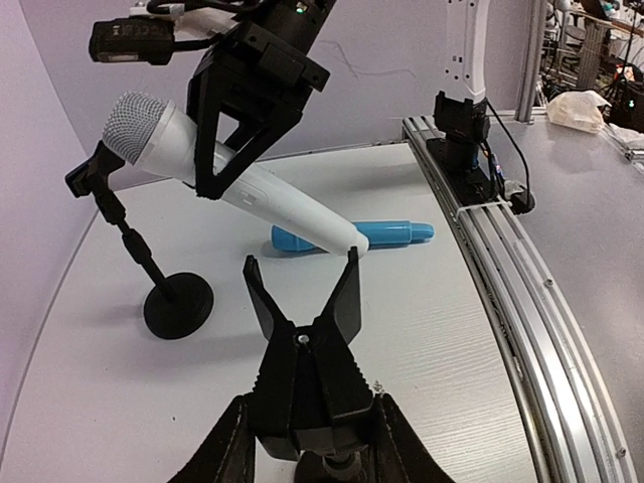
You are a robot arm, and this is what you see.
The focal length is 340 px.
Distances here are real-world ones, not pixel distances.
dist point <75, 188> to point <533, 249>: 0.58 m
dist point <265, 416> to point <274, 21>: 0.21 m
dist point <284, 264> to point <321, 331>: 0.40 m
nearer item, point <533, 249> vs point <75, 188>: point <75, 188>
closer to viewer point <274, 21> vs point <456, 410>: point <274, 21>
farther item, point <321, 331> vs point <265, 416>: point <321, 331>
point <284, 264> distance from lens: 0.50 m
